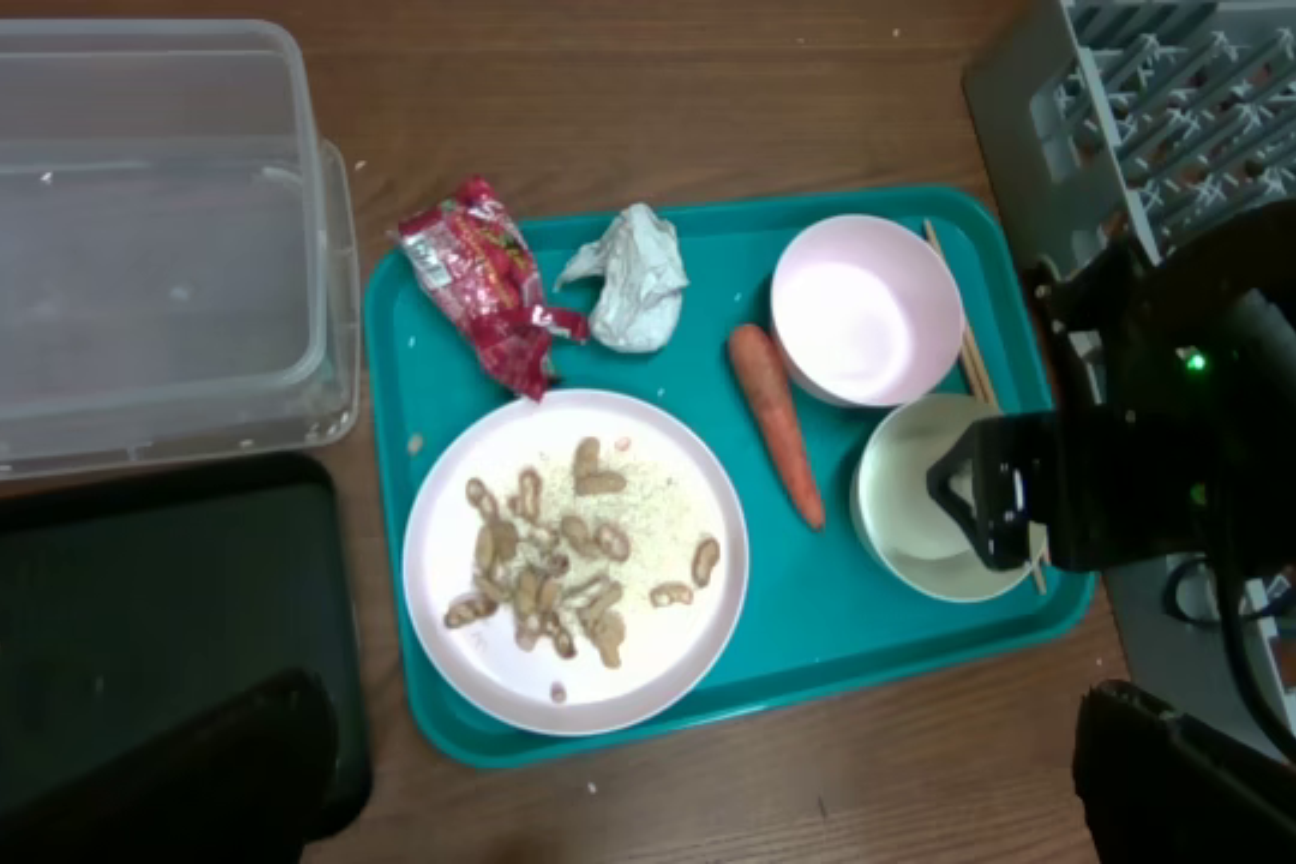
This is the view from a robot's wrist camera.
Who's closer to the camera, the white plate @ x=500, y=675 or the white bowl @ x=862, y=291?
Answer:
the white plate
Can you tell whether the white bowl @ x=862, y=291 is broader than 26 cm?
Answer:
no
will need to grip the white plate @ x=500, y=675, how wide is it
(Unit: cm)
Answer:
about 18.7 cm
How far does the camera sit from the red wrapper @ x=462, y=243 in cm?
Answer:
about 43.8 cm
